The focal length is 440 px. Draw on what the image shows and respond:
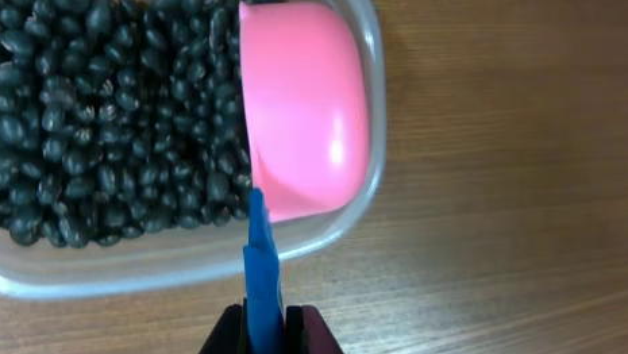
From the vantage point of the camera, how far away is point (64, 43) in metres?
0.143

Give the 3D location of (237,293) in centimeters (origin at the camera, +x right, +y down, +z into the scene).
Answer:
(-4.2, 6.4, 23.7)

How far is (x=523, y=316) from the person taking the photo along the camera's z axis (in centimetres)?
32.2

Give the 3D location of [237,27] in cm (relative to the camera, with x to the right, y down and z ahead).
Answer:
(-3.0, -5.8, 16.8)

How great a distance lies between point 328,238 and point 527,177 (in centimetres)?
19.2

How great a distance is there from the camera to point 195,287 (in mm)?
228

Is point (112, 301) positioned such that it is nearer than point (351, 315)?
Yes

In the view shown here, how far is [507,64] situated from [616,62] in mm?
97

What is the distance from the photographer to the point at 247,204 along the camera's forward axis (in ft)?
0.581

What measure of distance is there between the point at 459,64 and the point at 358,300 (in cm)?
15.5

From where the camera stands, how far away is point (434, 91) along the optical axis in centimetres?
26.7

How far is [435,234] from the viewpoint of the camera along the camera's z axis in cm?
28.3

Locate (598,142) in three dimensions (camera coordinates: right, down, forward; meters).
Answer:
(0.200, -0.025, 0.326)

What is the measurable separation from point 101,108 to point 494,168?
240mm

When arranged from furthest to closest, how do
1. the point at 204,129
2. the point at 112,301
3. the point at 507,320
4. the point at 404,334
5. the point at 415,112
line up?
the point at 507,320 > the point at 404,334 > the point at 415,112 > the point at 112,301 > the point at 204,129

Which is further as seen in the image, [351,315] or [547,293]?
[547,293]

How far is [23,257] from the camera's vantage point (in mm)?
137

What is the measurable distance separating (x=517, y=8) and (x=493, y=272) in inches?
6.73

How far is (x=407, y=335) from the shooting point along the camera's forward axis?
286 millimetres

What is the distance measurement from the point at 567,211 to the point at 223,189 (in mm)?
264

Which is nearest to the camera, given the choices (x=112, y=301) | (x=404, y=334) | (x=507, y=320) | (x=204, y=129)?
(x=204, y=129)

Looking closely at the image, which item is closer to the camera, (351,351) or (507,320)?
(351,351)

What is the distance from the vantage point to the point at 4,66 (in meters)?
0.133
